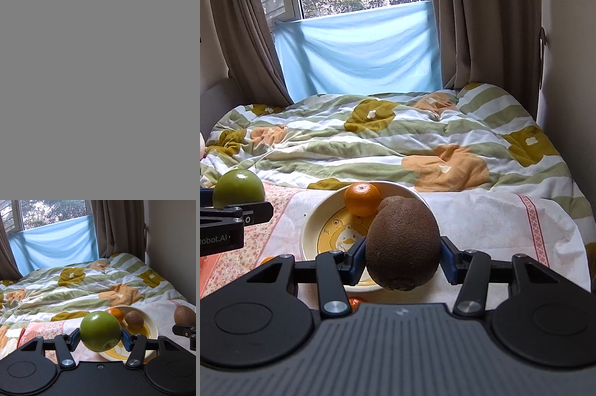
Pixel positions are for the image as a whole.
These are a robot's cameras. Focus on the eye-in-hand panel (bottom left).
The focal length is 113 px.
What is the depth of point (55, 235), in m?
1.151
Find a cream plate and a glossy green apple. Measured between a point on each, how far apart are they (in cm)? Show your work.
Cream plate: pixel (153, 320), depth ≈ 32.2 cm
Glossy green apple: pixel (100, 331), depth ≈ 11.6 cm
Offset in the image plane ≈ 16.5 cm
Depth offset = 32.2 − 11.6 = 20.6 cm
Distance = √(offset in the image plane² + depth offset²) = √(16.5² + 20.6²) = 26.4 cm
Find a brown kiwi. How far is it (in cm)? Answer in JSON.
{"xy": [134, 319], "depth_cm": 32.2}
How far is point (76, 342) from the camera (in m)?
0.116
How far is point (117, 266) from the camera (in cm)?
110.7
